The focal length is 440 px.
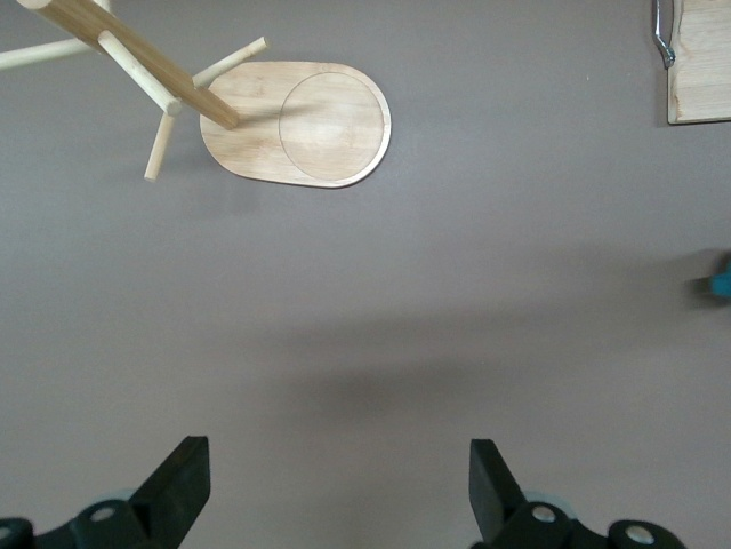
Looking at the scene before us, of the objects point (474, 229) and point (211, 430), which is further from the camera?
point (211, 430)

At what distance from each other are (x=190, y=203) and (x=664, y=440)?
64.5 centimetres

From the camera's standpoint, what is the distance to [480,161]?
509 millimetres

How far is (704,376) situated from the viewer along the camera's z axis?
52.9 cm

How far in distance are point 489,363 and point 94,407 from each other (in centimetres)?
50.2

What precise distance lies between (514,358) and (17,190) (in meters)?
0.63

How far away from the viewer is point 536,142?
0.50 metres

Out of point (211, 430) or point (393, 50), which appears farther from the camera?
point (211, 430)

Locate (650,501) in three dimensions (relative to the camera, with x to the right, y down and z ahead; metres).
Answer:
(0.352, 0.278, 0.550)

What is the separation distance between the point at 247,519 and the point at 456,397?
317 mm

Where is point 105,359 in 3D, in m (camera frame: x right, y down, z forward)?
(-0.332, 0.101, 0.553)

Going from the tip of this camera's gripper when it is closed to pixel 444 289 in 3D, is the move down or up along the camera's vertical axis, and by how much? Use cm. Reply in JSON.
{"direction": "up", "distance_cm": 4.9}

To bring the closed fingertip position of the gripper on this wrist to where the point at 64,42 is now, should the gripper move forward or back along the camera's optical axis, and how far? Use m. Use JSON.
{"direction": "forward", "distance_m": 0.112}

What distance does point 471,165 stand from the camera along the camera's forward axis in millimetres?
509

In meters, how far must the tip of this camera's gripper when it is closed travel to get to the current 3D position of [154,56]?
0.31

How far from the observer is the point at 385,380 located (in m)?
0.54

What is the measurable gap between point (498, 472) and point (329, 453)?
472 millimetres

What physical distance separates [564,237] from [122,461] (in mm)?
620

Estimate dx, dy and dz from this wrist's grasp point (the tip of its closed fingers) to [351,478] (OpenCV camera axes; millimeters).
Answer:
(-12, 191, 397)

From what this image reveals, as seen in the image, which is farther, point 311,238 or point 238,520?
point 238,520

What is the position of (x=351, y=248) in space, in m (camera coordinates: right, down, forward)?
(-0.021, -0.036, 0.526)

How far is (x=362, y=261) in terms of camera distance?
52.7 centimetres

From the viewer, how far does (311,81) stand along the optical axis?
1.631 feet

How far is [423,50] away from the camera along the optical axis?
497mm

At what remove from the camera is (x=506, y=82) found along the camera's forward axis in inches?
19.57
